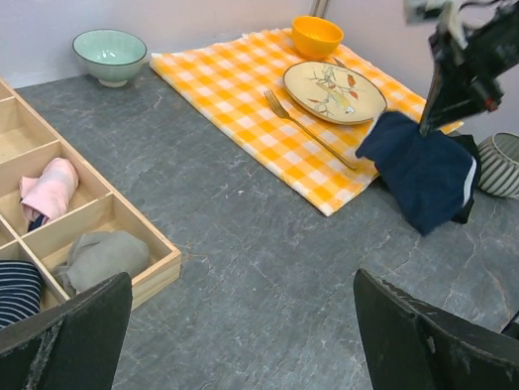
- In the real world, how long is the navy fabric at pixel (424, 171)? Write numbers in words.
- Seventeen centimetres.
